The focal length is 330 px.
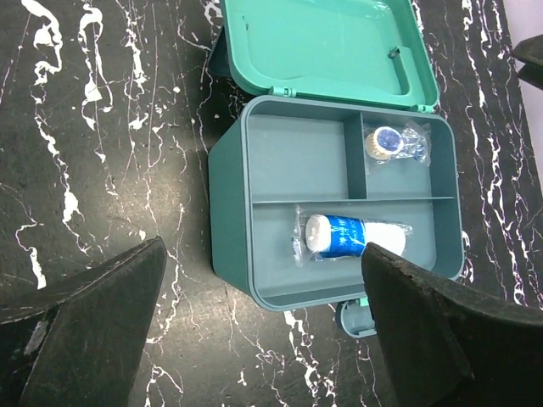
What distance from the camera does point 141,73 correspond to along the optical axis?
33.2cm

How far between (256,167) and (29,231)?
20.7 cm

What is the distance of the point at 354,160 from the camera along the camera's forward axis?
11.33 inches

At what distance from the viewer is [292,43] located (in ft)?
1.006

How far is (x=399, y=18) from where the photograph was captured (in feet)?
1.175

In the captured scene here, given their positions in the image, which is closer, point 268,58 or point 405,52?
point 268,58

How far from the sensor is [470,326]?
0.226ft

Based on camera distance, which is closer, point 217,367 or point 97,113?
point 97,113

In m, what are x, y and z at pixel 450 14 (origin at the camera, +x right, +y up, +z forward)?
(0.292, 0.302, 0.520)

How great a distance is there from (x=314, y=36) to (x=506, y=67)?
44.9 centimetres

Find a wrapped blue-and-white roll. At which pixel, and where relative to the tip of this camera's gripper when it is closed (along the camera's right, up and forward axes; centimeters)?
(344, 235), offset (6.2, -0.4, 10.6)

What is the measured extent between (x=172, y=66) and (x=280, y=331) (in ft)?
1.013

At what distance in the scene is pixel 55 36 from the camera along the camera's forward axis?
0.304 meters

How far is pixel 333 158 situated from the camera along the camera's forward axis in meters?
0.289

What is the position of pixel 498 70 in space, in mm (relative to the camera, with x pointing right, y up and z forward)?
(396, 229, 557)

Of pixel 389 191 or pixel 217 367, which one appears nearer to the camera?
pixel 389 191

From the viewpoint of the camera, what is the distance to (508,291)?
0.527 meters

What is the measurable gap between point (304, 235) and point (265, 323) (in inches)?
6.01
